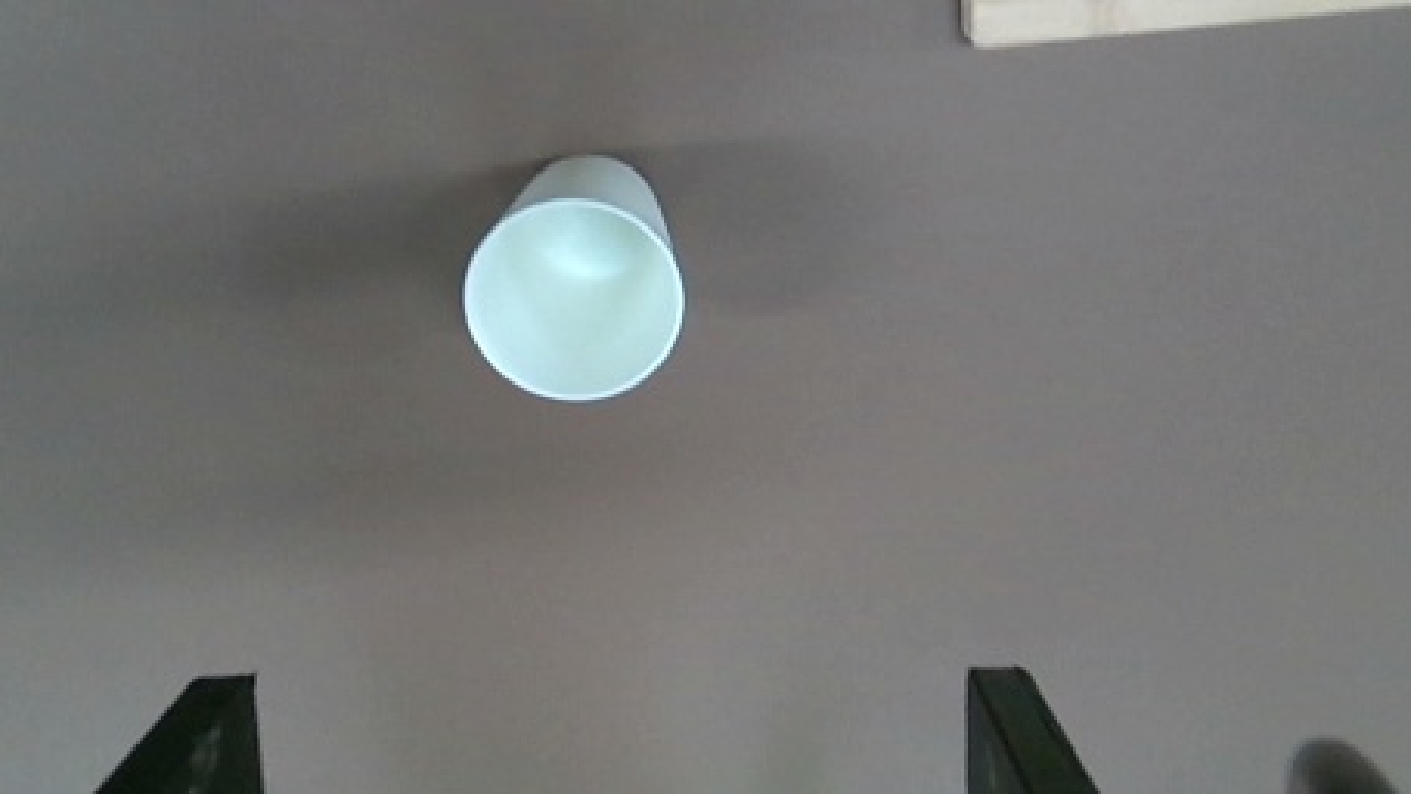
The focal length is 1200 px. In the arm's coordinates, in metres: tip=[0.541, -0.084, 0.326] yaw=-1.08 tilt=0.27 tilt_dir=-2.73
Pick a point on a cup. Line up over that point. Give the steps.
Cup: pixel (572, 280)
Going straight down, the gripper lands at: (673, 86)
Error right in the picture ~ -0.042 m
Error up in the picture ~ -0.078 m
Picture right, in the arm's axes = (cos(yaw), sin(yaw)) = (cos(-1.08), sin(-1.08)) = (0.471, -0.882)
Picture up, in the arm's axes = (-sin(yaw), cos(yaw)) = (0.882, 0.471)
Move = error right * picture right + error up * picture up = -0.042 * (0.471, -0.882) + (-0.078) * (0.882, 0.471) = (-0.089, 0.000) m
Target = tip + move = (0.541, -0.084) + (-0.089, 0.000) = (0.452, -0.084) m
Length of the move = sqrt((-0.089)**2 + 0.000**2) = 0.089 m
Lined up before the move (within 0.02 m)? 0.089 >= 0.02, so no
